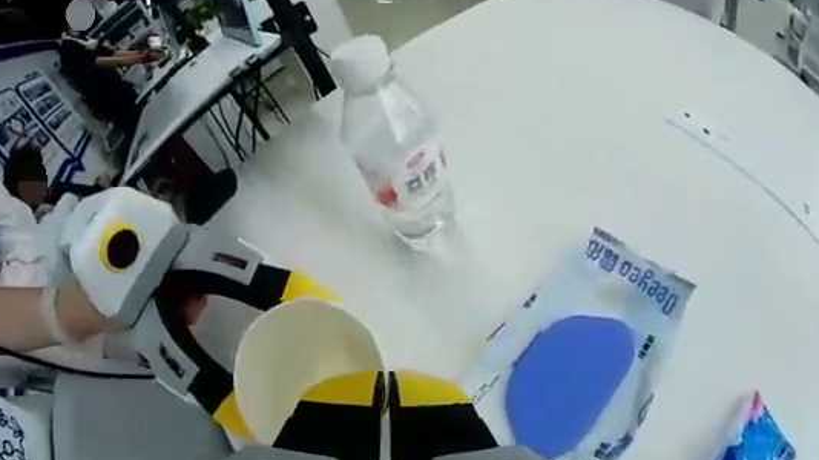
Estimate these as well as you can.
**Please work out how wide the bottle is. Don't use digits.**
five centimetres

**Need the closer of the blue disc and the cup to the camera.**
the cup

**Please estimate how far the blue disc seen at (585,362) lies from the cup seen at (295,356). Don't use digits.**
eighteen centimetres

